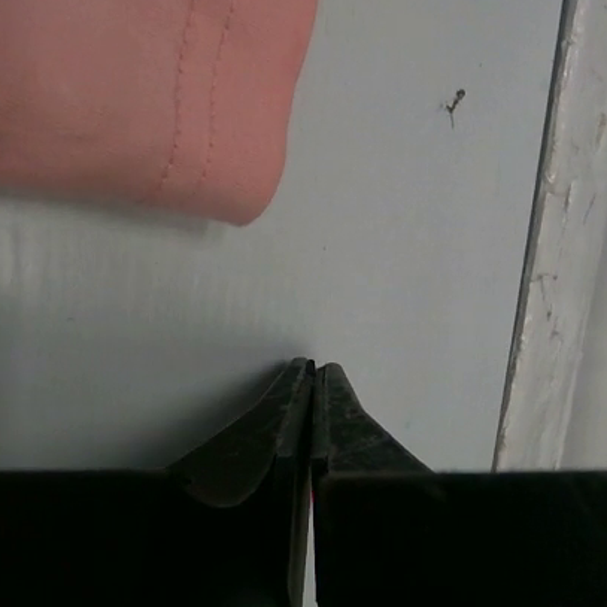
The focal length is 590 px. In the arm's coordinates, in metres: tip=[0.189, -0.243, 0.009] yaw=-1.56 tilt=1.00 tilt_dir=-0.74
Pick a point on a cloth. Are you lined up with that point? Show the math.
Cloth: at (96, 69)
Going straight down, the gripper lands at: (304, 368)
Offset right in the picture ≈ -0.056 m
Offset up in the picture ≈ 0.065 m
Picture right, in the arm's axes = (cos(yaw), sin(yaw)) = (cos(-1.56), sin(-1.56)) = (0.011, -1.000)
Picture up, in the arm's axes = (-sin(yaw), cos(yaw)) = (1.000, 0.011)
Move = offset right × picture right + offset up × picture up = -0.056 × (0.011, -1.000) + 0.065 × (1.000, 0.011) = (0.064, 0.057) m
New position = tip + move = (0.189, -0.243) + (0.064, 0.057) = (0.253, -0.186) m
Distance to move = √(0.064² + 0.057²) = 0.086 m
Lined up (within 0.02 m)? 0.086 ≥ 0.02, so no
